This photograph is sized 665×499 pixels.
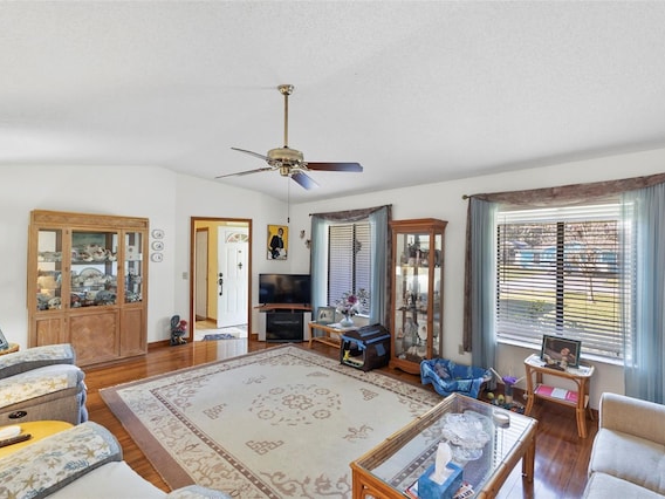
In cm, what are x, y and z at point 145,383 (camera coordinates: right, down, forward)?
(-206, 149, 384)

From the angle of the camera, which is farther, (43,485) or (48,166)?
(48,166)

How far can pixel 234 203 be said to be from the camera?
5.91m

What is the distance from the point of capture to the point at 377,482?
1.67 metres

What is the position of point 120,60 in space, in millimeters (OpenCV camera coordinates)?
(-1183, -1058, 1941)

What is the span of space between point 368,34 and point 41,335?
15.5 ft

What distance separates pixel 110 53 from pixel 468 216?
3.42 meters

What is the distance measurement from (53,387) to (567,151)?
4535 mm

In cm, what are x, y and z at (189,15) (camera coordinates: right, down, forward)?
(-67, -110, 162)

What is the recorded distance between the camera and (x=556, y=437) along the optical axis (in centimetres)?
270

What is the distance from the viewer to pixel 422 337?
4208 mm

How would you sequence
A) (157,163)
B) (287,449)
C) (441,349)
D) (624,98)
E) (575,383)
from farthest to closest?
1. (157,163)
2. (441,349)
3. (575,383)
4. (287,449)
5. (624,98)

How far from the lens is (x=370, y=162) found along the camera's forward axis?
3771 mm

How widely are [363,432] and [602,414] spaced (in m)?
1.70

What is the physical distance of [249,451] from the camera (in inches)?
100

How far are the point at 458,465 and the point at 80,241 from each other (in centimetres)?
483

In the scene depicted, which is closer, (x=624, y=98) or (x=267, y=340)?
(x=624, y=98)

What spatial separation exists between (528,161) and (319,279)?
3.65 meters

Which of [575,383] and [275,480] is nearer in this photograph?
[275,480]

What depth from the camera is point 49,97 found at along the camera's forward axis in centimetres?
232

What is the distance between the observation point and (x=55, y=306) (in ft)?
13.7

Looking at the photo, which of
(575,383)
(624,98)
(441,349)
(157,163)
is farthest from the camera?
(157,163)

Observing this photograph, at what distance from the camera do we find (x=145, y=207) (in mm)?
5015
